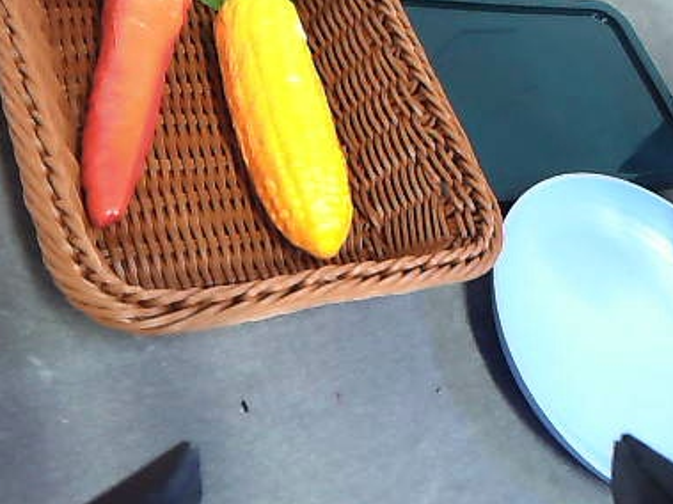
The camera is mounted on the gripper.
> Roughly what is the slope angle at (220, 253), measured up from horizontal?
approx. 2°
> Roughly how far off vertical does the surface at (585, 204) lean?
approx. 41°
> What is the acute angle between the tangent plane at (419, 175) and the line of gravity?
approx. 27°
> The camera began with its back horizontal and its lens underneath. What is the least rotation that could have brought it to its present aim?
approx. 38°
